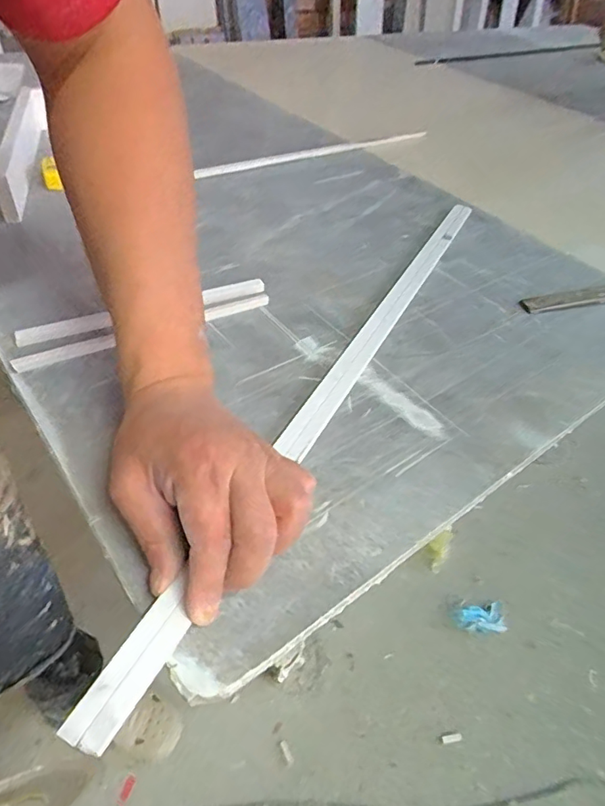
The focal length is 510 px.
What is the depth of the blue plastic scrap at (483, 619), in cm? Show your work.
Edges: (454, 619), (503, 617)
Actual size ≈ 10.3 cm
Size in the image = √((503 − 454)² + (619 − 617)²) = 49 px
Distance from the camera = focal length × actual size ÷ size in the image = 510 × 10.3 ÷ 49 = 107.2 cm
